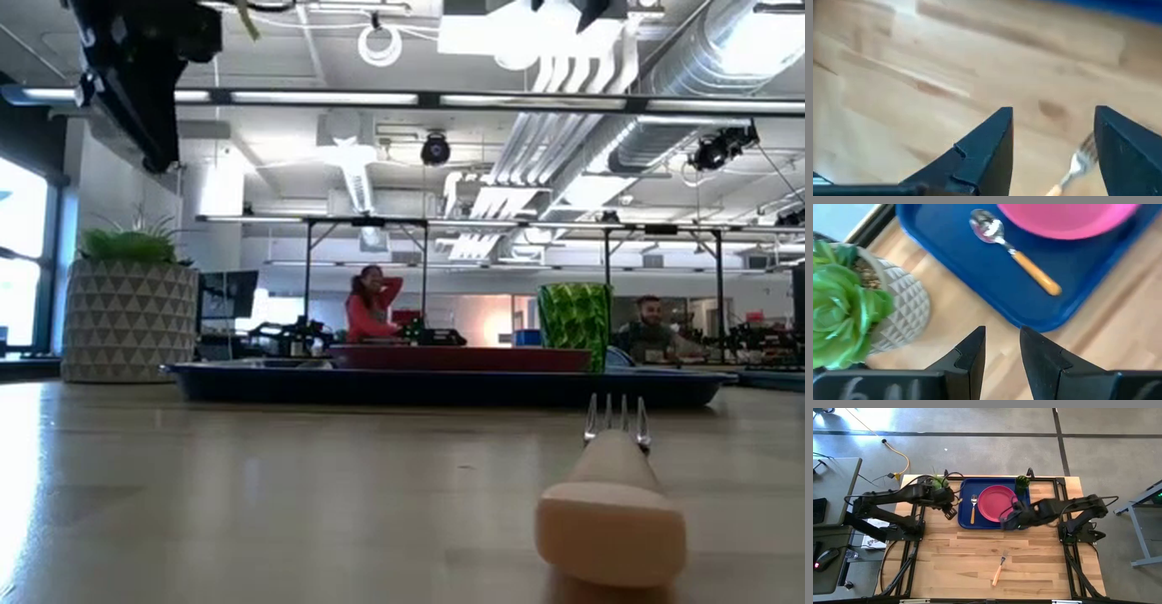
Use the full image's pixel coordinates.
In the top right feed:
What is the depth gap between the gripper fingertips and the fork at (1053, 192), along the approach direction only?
21 cm
